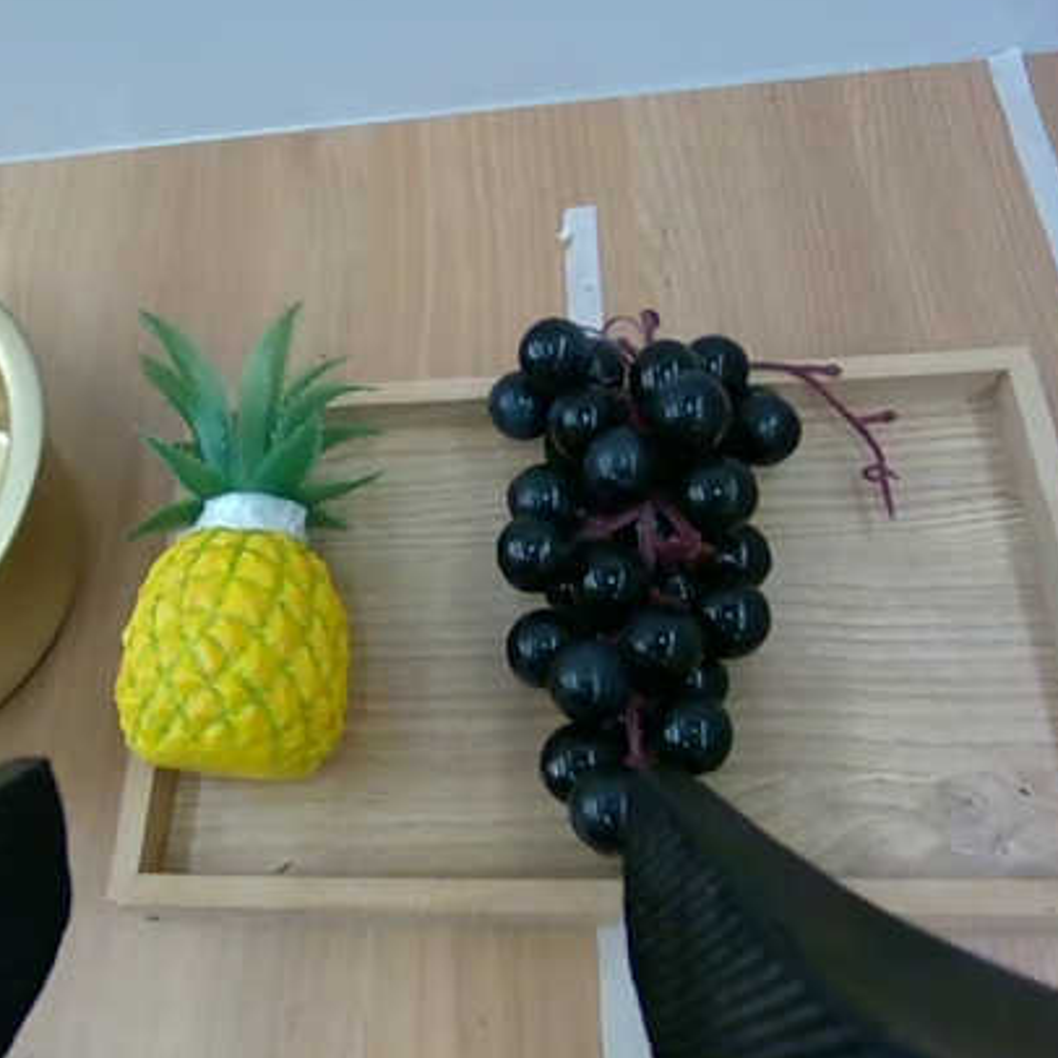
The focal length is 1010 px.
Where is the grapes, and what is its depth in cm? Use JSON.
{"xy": [631, 551], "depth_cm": 26.8}
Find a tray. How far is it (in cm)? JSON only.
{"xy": [921, 652], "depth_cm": 27.7}
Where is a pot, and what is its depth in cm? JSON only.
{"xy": [29, 454], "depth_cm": 27.3}
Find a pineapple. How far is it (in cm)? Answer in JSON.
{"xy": [235, 652], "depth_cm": 24.3}
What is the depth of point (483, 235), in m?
0.378
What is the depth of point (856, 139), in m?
0.373
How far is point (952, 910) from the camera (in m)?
0.233
